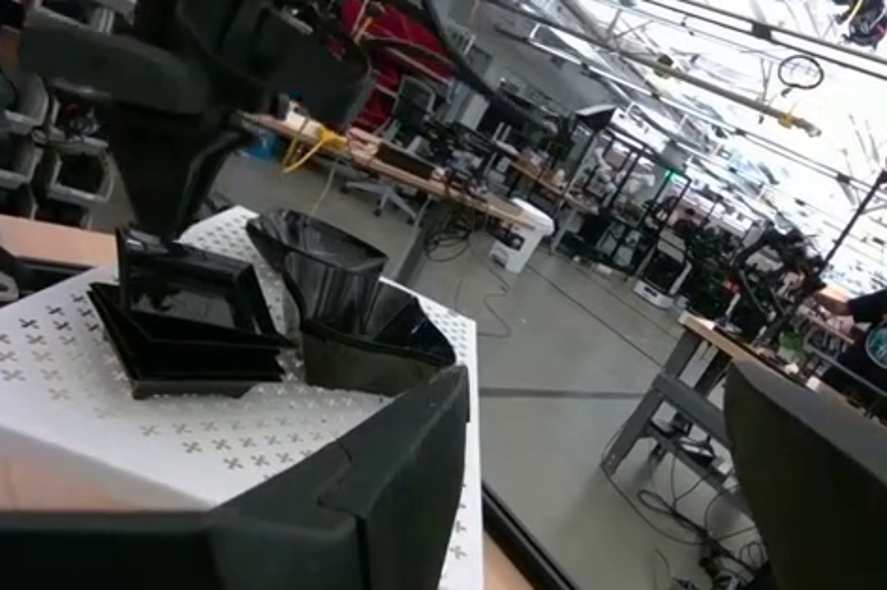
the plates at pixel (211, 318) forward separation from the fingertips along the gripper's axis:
0.142 m
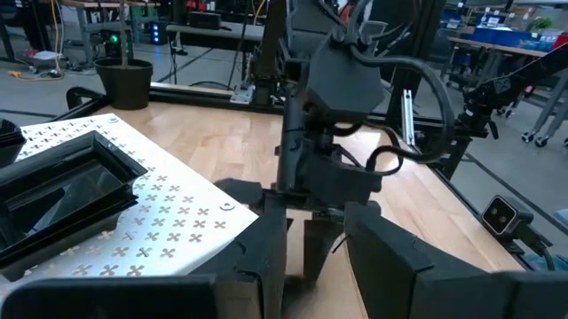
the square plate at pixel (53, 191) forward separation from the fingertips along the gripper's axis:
0.032 m
